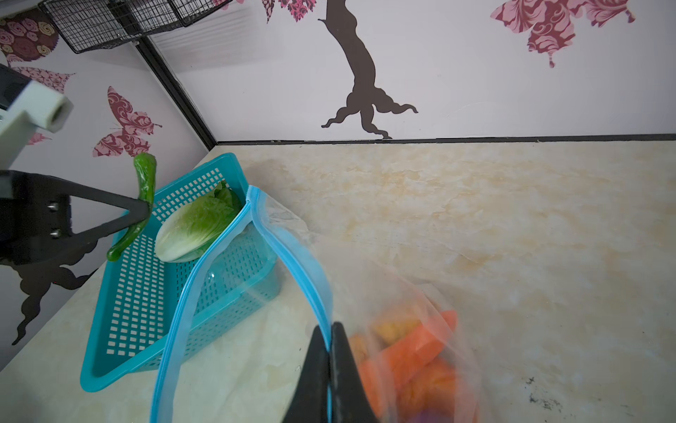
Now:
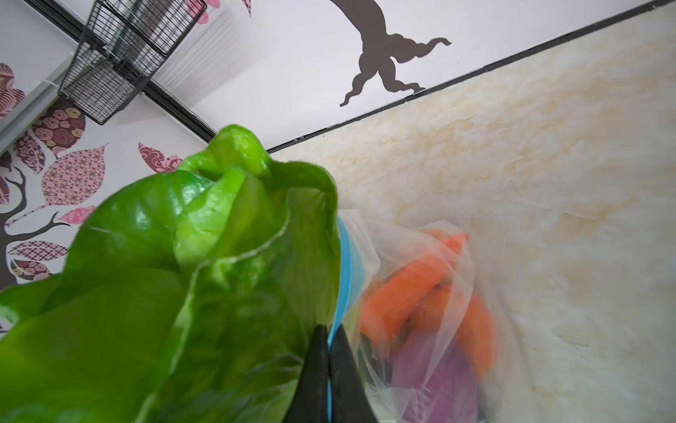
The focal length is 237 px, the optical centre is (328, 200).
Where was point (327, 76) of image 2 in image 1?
[317, 98]
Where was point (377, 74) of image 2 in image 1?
[358, 113]
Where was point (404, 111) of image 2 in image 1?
[372, 150]
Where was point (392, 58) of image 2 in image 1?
[373, 105]
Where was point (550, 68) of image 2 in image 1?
[475, 156]
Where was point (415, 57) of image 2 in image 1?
[390, 112]
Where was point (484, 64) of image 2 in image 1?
[437, 137]
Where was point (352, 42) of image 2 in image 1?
[344, 81]
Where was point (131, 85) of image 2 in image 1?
[123, 31]
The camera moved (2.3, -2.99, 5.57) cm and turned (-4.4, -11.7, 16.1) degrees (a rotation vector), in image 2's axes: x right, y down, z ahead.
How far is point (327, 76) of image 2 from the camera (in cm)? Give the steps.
Same point in image 1: (317, 98)
Lens distortion: small, but non-square pixels can throw off triangulation
Depth ≈ 54.2 cm
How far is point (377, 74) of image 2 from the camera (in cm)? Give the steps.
Same point in image 1: (358, 113)
Lens distortion: small, but non-square pixels can throw off triangulation
Depth ≈ 50.9 cm
